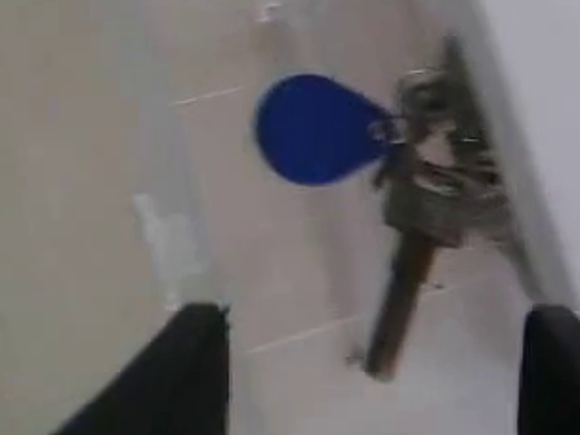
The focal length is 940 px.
The distance between the lens and point (441,348) is 0.423 m.
The distance between the lens and point (195,269) is 0.406 m.
The distance between the lens and point (531,411) is 0.112 m.
The distance between the lens and point (210,149) is 0.409 m.
The distance between the lens and point (0,165) is 0.394 m.
The distance between the lens and point (245,168) is 0.411 m.
Along the camera's viewing axis, point (33,157) is 0.396 m out.
Measured in 3D, the distance from point (210,149) to point (33,157) is 0.071 m.
